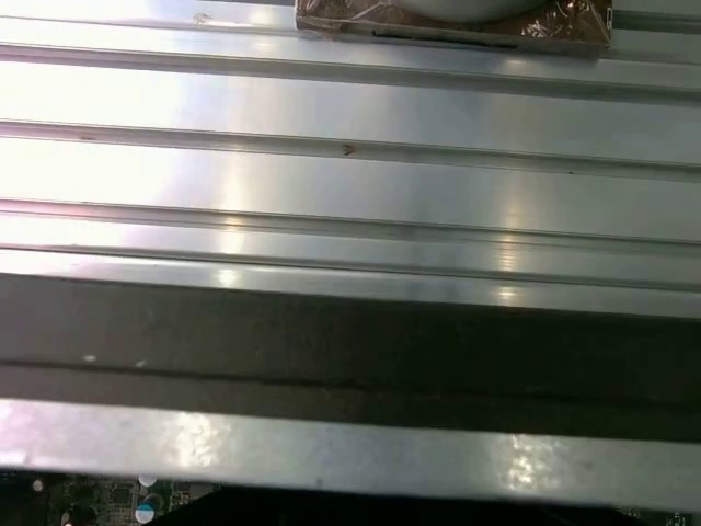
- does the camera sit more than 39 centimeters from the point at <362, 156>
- no
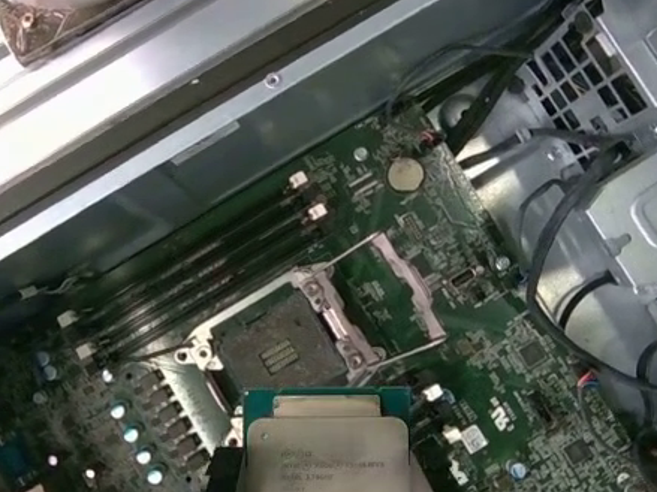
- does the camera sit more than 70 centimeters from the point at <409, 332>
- no
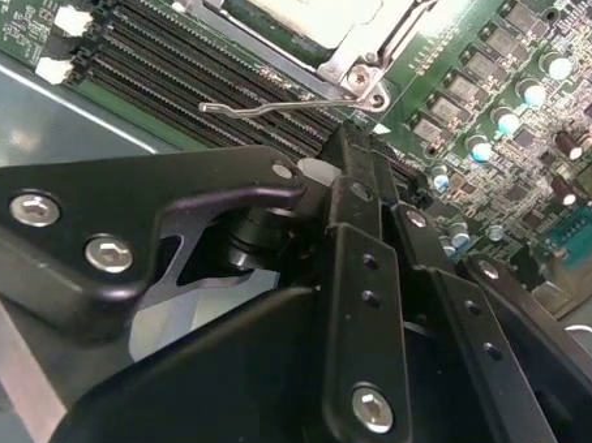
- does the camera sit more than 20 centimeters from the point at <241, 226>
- no
